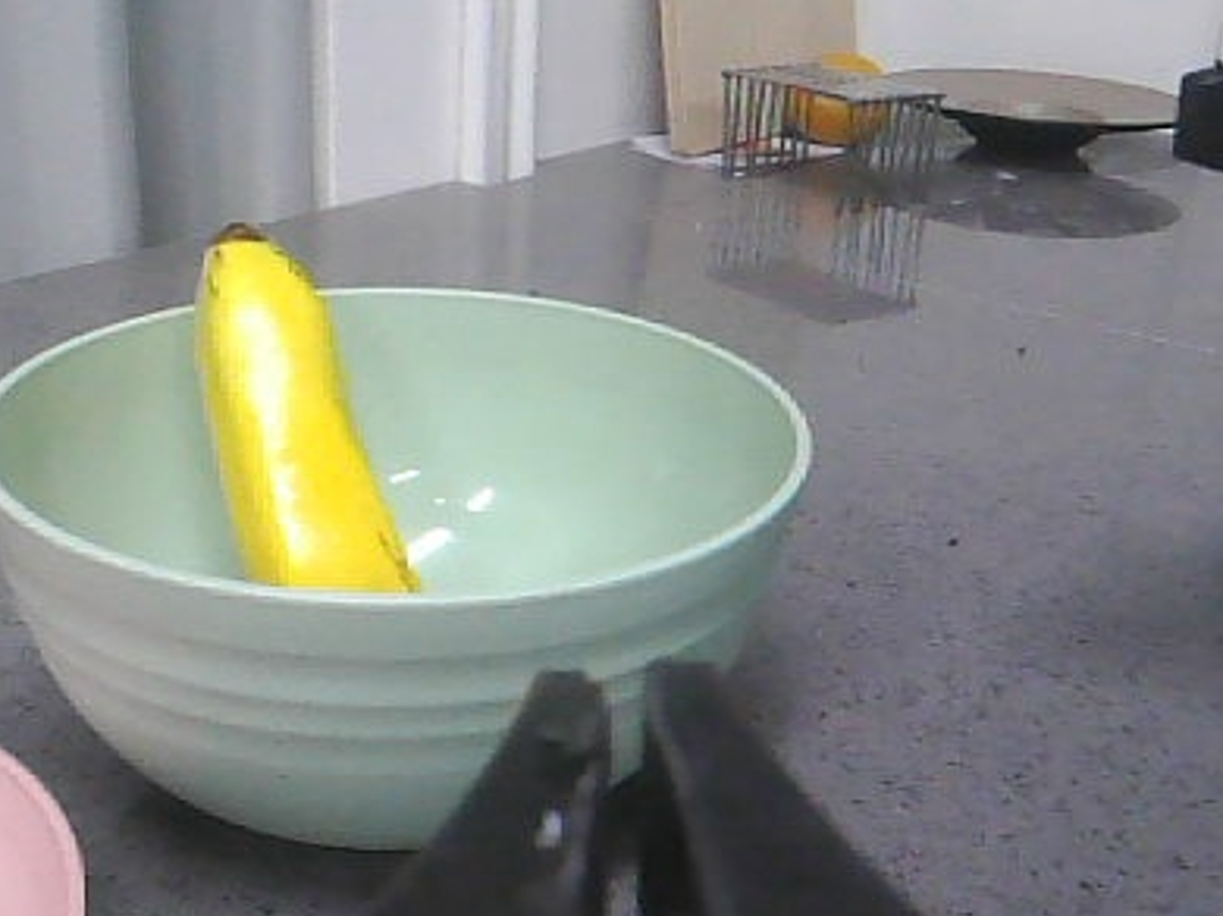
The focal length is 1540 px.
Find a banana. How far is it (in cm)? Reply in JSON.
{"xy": [312, 519], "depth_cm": 40.1}
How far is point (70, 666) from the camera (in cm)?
31.7
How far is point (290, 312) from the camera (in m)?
0.432
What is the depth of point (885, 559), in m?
0.543
